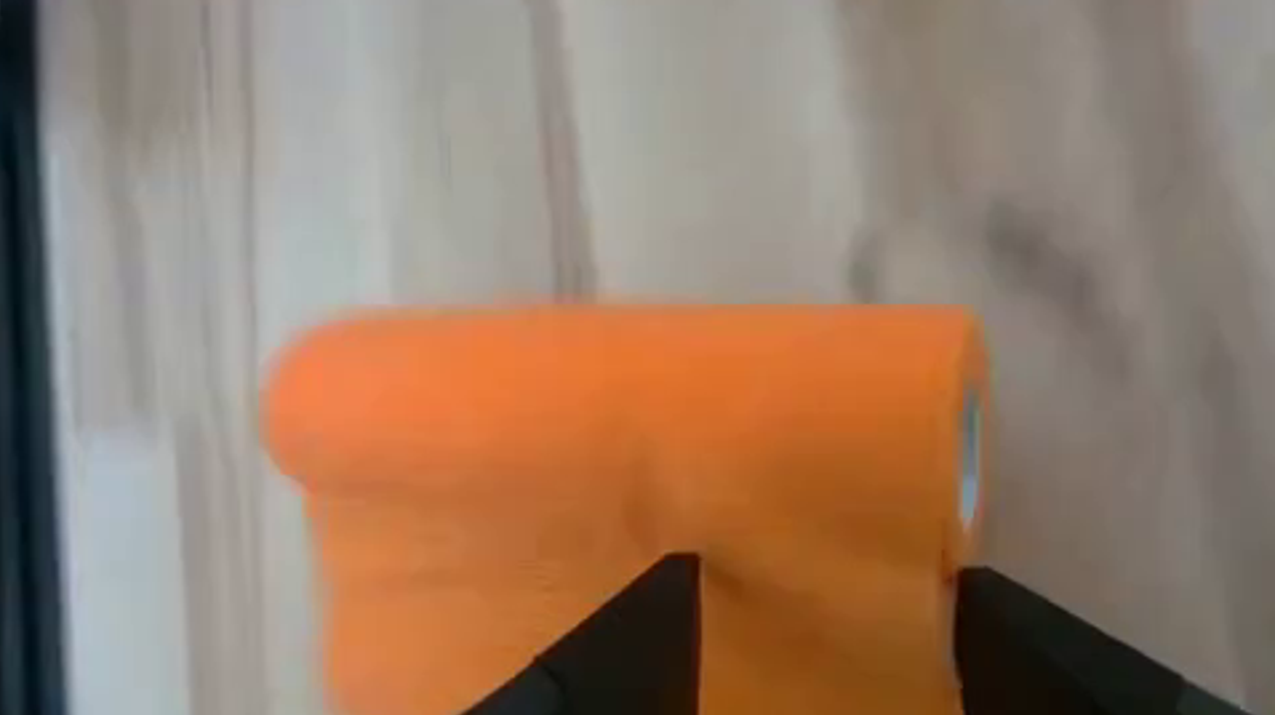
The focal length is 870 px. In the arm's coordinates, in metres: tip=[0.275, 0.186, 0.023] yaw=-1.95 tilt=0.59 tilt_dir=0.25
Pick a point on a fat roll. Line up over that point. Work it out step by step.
Fat roll: at (622, 414)
Where the gripper would land: (838, 594)
Offset right in the picture ≈ -0.026 m
Offset up in the picture ≈ 0.022 m
Picture right, in the arm's axes = (cos(yaw), sin(yaw)) = (cos(-1.95), sin(-1.95)) = (-0.370, -0.929)
Picture up, in the arm's axes = (-sin(yaw), cos(yaw)) = (0.929, -0.370)
Move = offset right · picture right + offset up · picture up = -0.026 · (-0.370, -0.929) + 0.022 · (0.929, -0.370) = (0.030, 0.016) m
Target = tip + move = (0.275, 0.186) + (0.030, 0.016) = (0.305, 0.202) m
Distance to move = √(0.030² + 0.016²) = 0.034 m
Lined up before moving (within 0.02 m)? 0.034 ≥ 0.02, so no
